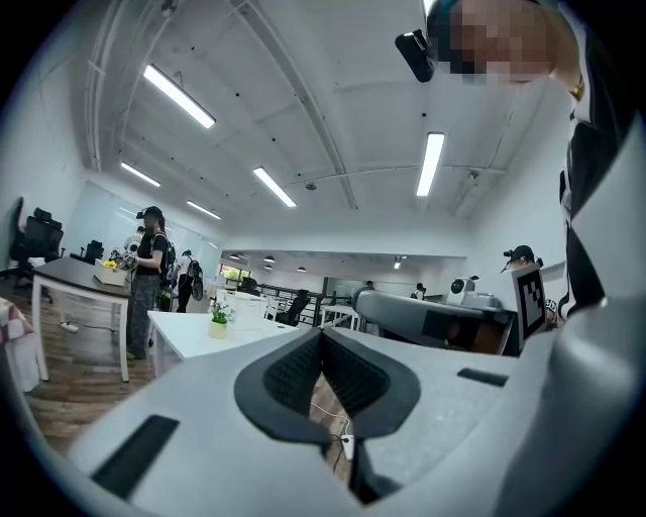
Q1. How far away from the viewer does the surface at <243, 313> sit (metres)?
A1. 0.859 metres

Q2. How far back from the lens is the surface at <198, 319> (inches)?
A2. 32.9 inches

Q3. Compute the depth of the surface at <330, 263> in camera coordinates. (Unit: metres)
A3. 5.905 metres

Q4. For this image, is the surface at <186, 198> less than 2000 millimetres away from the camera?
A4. no

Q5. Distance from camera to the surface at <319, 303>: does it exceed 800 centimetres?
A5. no

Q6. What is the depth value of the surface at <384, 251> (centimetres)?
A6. 354.8 centimetres

